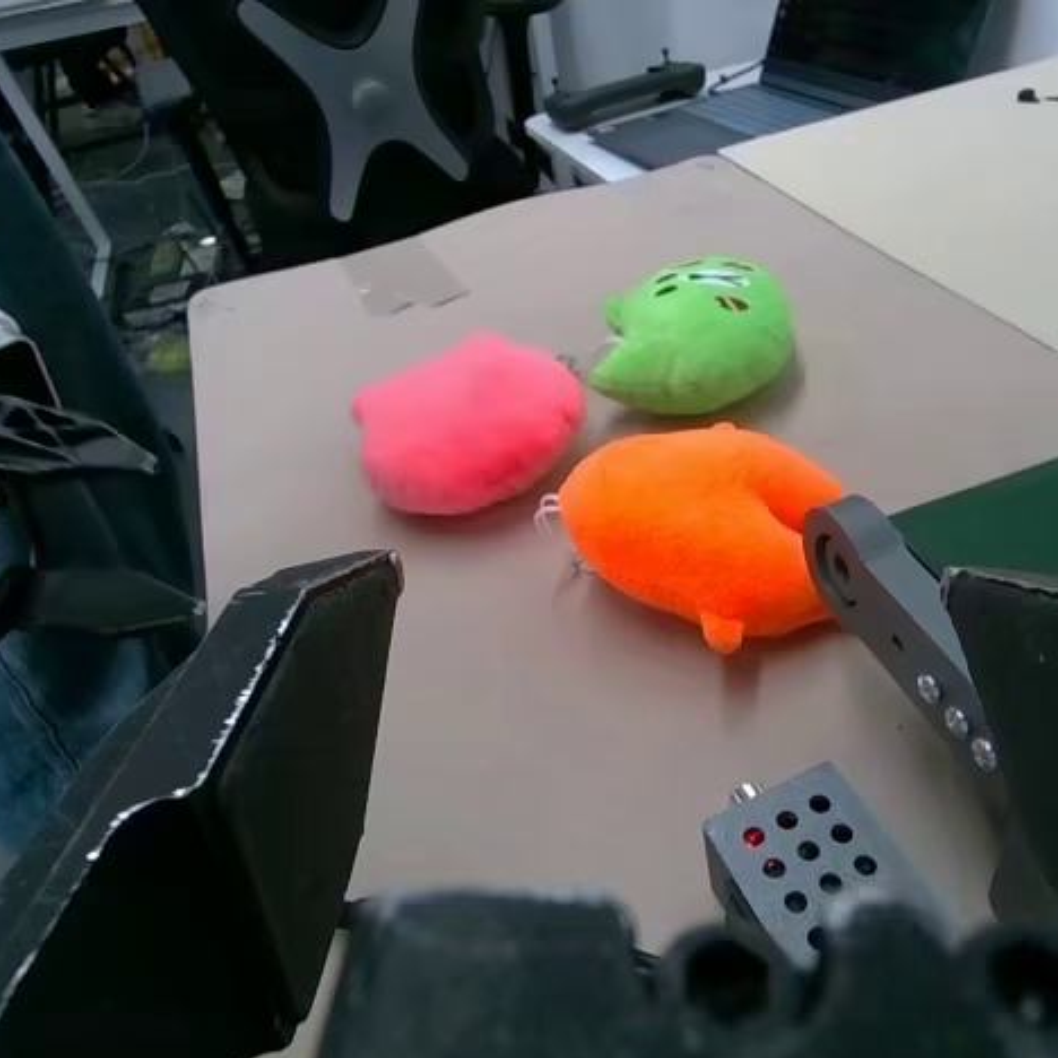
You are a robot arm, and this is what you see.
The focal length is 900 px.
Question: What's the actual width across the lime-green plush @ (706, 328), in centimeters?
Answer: 9.3 centimeters

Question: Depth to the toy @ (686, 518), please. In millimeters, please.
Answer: 304 millimeters

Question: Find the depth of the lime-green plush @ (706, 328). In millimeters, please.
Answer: 400 millimeters

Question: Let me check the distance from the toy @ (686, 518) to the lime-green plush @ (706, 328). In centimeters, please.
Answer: 13.1 centimeters

